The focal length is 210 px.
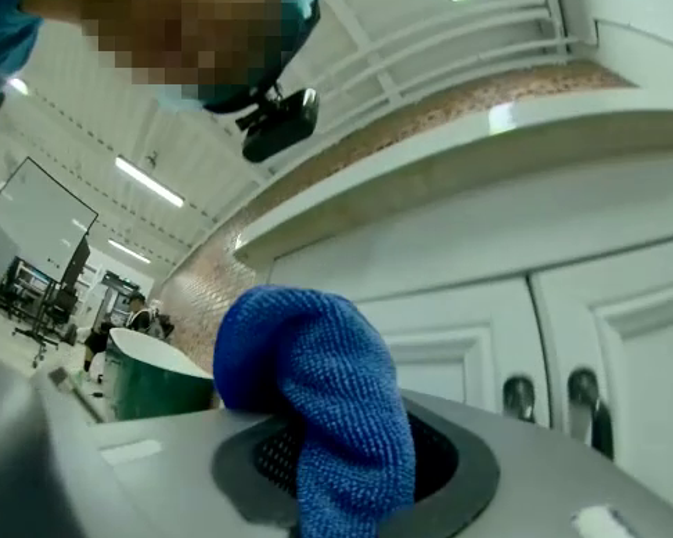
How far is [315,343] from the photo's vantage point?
7.1 centimetres

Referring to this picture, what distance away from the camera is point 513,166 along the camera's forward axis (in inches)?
5.32

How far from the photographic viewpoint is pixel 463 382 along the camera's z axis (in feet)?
0.35

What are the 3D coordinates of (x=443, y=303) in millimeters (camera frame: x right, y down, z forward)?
(77, 24, 137)

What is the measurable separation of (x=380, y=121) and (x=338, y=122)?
0.46 m

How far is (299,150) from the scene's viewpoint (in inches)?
92.65

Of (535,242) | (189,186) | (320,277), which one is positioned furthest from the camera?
(189,186)

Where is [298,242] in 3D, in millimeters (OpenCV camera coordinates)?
(-50, -35, 274)

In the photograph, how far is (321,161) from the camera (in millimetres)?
1721

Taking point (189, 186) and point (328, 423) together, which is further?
point (189, 186)

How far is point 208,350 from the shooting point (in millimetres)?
1398

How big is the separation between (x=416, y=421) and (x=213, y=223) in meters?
4.48

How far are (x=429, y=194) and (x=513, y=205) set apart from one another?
0.07 meters

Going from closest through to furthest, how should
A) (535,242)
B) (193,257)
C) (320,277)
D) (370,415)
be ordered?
(370,415) < (535,242) < (320,277) < (193,257)

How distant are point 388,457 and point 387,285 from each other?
0.13 meters

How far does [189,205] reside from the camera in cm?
338.6

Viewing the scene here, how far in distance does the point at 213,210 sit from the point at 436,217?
418.9 cm

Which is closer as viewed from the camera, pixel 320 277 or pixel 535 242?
pixel 535 242

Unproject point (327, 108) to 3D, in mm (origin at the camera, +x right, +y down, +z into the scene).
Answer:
(-111, -1485, 1706)

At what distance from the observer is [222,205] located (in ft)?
11.06

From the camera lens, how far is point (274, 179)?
236.2cm
